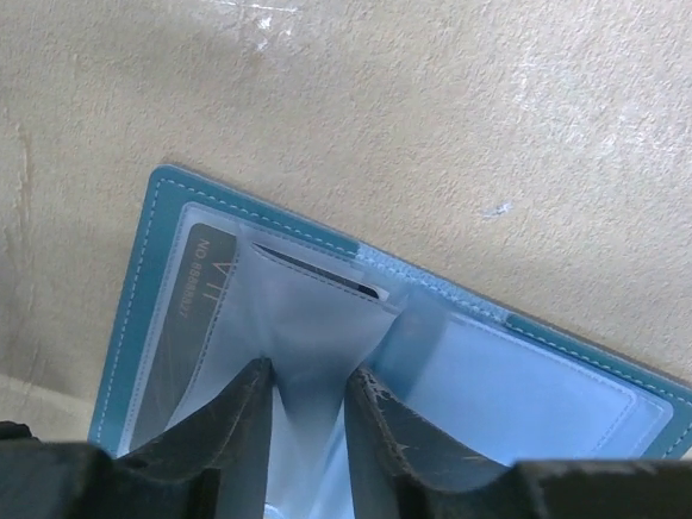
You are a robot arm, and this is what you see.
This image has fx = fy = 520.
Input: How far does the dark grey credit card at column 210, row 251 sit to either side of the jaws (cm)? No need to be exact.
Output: left: 3 centimeters
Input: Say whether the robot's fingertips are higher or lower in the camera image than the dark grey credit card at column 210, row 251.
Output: lower
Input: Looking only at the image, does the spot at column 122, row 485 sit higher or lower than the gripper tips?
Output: lower
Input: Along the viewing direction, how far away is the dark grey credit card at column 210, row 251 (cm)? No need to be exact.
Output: 15 centimeters
